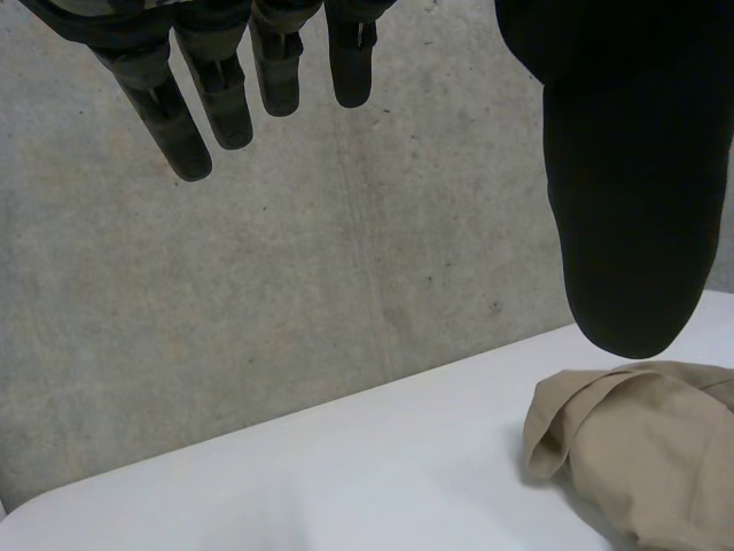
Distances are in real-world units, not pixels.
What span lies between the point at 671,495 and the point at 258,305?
0.53m

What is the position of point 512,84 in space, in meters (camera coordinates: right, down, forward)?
(0.238, -0.323, 0.741)

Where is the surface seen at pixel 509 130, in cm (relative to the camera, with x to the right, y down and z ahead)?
(23.7, -25.0, 75.1)

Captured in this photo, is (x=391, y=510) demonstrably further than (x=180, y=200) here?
No

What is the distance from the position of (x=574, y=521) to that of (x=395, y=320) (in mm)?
396

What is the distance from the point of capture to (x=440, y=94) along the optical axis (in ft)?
2.33

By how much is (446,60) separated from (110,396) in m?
0.71

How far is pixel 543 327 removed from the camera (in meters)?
0.82

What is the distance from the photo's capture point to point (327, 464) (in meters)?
0.56

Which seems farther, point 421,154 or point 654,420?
point 421,154

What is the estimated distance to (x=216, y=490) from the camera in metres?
0.55

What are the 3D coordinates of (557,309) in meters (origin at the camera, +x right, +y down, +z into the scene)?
(0.350, 0.055, 0.828)

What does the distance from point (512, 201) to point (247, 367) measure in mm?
513

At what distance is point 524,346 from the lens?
2.572ft

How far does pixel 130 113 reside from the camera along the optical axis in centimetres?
58.9

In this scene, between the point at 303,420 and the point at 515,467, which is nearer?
the point at 515,467

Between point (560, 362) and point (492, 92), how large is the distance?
447 millimetres

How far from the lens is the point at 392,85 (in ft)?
2.25

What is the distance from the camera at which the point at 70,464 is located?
2.052 feet

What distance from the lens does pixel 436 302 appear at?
2.476ft

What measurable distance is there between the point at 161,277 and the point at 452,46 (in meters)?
0.56
